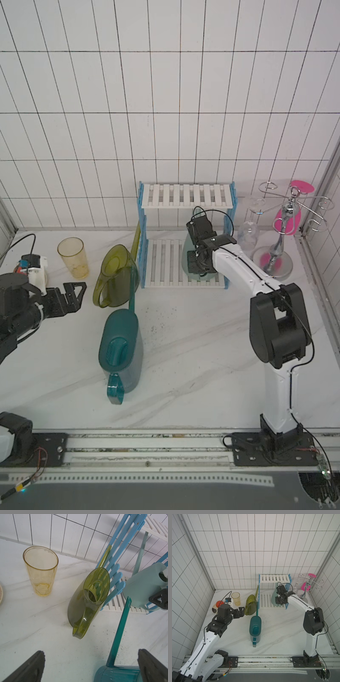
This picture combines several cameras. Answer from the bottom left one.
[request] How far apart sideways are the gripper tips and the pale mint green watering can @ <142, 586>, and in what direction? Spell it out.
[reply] right by twenty-three centimetres
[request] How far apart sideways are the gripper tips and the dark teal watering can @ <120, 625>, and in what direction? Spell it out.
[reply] right by nine centimetres
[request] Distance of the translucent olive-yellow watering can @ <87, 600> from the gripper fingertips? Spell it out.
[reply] sixteen centimetres
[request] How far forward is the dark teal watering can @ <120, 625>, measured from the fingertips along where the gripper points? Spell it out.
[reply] thirteen centimetres
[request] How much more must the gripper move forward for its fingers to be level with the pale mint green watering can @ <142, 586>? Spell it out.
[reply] thirty-one centimetres
